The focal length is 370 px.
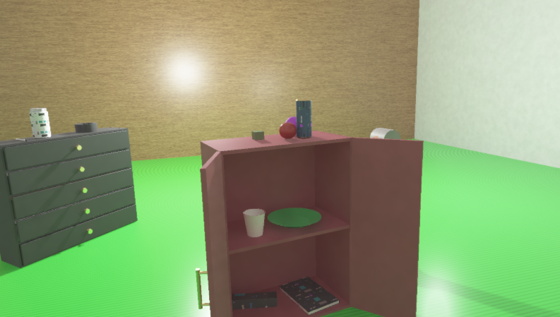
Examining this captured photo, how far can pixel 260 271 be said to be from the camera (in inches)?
57.94

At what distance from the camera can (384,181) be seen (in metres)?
1.226

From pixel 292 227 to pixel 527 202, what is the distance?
6.534 feet

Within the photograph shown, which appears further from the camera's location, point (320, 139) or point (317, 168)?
point (317, 168)

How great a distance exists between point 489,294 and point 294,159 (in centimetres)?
91.2

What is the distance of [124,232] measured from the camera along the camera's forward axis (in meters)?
2.157

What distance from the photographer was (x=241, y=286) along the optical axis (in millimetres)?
1447

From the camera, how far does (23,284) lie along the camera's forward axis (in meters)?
1.604

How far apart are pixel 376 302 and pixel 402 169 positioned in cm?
49.8

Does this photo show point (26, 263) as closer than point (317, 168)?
No

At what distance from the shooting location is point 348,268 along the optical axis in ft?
4.444

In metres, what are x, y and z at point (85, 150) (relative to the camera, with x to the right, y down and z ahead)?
(-1.060, -0.042, 1.984)

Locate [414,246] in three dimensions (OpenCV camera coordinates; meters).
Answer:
(0.438, 0.286, 1.213)

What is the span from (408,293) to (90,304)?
1198mm

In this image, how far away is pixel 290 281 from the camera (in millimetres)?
1541

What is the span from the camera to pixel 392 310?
1294mm

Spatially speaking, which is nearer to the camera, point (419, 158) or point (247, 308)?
point (419, 158)
